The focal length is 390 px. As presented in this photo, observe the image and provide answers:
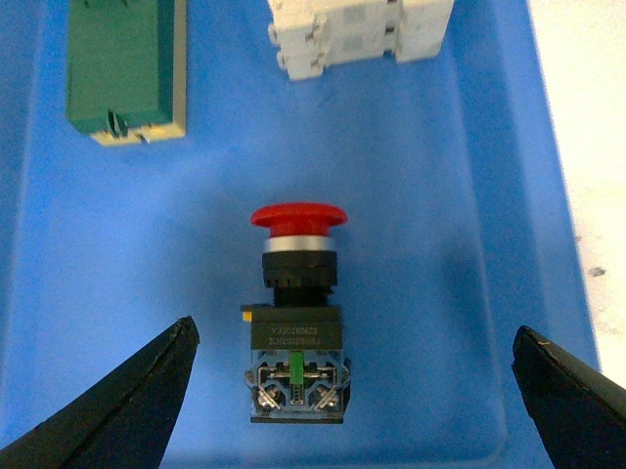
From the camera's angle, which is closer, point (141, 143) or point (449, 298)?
point (449, 298)

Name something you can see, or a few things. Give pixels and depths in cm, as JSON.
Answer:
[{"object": "button", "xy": [296, 322], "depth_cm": 13.4}, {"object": "blue tray", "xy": [440, 244], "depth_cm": 16.8}]

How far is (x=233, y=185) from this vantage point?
0.600 feet

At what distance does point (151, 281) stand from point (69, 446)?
12.5cm

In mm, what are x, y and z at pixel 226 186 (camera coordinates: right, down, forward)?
(-40, -25, 183)

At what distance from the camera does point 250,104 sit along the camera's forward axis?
18.9 cm

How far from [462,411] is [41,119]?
0.242 meters

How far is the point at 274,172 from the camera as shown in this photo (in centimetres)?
18.2

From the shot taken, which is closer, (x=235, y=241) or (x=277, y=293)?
(x=277, y=293)

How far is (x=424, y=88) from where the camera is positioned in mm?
181

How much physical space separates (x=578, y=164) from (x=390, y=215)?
84 millimetres

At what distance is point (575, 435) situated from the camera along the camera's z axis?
0.257ft

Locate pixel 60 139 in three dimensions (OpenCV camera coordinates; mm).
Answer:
(-127, -51, 195)

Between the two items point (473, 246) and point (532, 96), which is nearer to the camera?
point (532, 96)

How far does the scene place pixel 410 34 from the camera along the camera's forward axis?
0.166 meters

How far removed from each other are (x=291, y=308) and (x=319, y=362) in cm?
2.0

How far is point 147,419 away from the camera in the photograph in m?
0.078

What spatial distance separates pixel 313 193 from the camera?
17.8 cm
